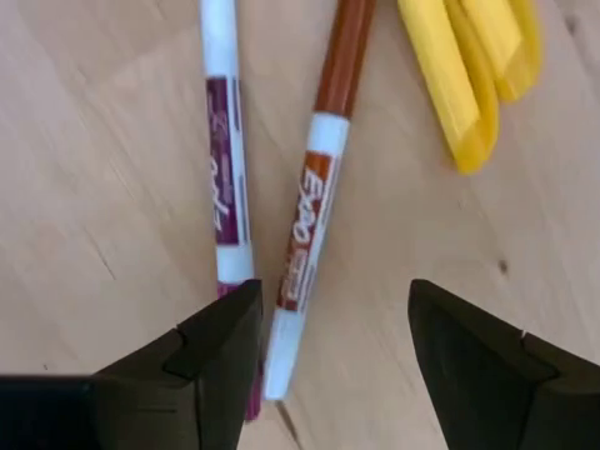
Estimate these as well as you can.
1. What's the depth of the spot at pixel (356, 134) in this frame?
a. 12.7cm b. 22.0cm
a
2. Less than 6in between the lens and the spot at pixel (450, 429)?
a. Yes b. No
a
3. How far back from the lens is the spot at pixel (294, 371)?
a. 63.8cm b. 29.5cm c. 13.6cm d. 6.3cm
c
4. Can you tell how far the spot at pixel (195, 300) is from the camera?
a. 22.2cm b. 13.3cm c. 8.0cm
b
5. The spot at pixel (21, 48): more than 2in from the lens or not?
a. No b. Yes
b
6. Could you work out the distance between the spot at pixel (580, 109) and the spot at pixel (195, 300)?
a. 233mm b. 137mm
b
